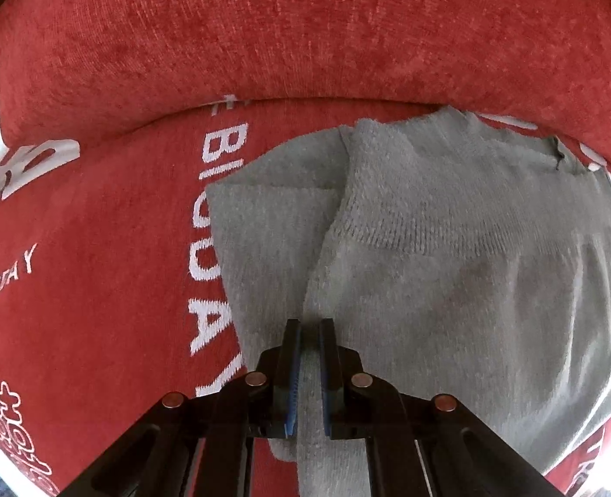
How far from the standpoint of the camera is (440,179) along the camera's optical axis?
0.153 meters

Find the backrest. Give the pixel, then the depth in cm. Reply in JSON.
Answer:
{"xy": [310, 39], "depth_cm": 11.6}

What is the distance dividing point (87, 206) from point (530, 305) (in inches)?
13.75

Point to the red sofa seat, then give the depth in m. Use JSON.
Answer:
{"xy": [92, 265], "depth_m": 0.164}

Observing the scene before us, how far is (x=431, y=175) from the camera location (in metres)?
0.153

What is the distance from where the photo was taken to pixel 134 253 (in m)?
0.165

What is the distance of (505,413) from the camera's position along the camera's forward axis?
0.100 m

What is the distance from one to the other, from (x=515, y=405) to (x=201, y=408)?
0.541ft

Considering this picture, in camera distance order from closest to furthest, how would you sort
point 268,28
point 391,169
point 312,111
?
point 268,28, point 391,169, point 312,111

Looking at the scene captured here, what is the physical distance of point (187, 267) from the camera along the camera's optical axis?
0.160 metres

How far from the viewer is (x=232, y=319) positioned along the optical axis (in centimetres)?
15.0

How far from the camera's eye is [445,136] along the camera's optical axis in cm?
16.8

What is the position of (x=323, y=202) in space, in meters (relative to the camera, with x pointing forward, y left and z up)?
(0.155, -0.010, 0.027)

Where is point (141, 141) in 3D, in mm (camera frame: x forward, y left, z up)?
(191, 144, 94)

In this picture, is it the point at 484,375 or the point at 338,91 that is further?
the point at 338,91

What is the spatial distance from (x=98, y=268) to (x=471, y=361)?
25.9 cm

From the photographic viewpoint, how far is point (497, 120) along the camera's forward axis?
0.604ft

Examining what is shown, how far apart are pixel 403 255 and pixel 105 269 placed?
0.207 meters

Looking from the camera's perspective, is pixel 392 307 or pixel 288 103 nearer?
pixel 392 307
